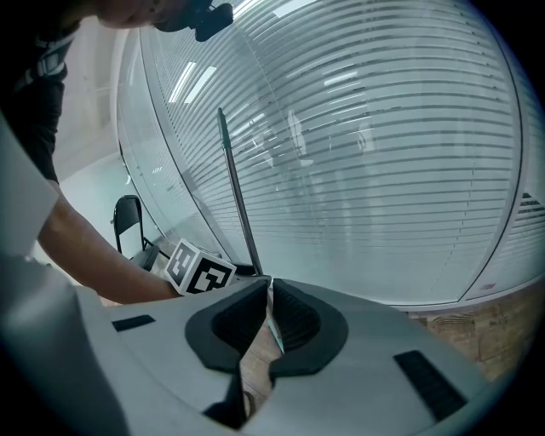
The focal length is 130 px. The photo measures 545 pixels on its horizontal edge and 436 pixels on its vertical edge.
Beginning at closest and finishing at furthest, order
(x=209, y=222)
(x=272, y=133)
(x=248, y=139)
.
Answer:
1. (x=272, y=133)
2. (x=248, y=139)
3. (x=209, y=222)

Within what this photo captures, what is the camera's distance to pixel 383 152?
0.631ft

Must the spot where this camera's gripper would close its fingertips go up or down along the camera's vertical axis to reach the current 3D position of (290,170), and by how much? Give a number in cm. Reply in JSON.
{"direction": "up", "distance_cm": 17.2}

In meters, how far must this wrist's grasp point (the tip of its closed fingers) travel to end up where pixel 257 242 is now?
0.461

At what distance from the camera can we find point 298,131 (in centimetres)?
25.8

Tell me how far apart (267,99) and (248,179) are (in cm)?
23.6

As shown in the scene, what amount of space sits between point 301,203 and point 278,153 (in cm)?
14.8

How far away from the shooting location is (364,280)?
362 mm

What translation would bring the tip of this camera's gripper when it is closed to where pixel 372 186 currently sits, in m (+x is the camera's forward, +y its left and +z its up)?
(0.130, -0.226, 0.120)

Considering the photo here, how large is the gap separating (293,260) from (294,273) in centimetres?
9.2

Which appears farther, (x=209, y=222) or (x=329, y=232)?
(x=209, y=222)

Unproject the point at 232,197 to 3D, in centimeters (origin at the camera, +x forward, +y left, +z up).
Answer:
(49.3, 15.6, 7.7)

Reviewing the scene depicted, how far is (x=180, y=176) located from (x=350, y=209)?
0.785 metres

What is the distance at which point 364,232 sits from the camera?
0.971 feet

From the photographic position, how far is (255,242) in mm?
567

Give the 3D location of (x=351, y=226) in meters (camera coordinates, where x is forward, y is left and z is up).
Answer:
(0.309, -0.208, -0.027)

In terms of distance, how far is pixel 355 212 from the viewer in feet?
0.937

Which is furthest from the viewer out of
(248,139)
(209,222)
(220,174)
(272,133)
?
(209,222)

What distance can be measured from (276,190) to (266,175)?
0.166ft

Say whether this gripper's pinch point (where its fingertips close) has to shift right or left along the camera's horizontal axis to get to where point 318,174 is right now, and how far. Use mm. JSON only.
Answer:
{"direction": "right", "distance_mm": 117}

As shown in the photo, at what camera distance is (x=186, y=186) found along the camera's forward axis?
0.608 meters

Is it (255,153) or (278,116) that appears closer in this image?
(278,116)

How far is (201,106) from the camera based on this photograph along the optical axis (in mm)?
325

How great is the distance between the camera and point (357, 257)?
1.116 feet

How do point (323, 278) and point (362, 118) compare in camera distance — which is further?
point (323, 278)

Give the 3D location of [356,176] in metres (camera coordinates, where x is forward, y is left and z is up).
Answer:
(0.247, -0.184, 0.088)

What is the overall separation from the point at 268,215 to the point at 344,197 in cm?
24.9
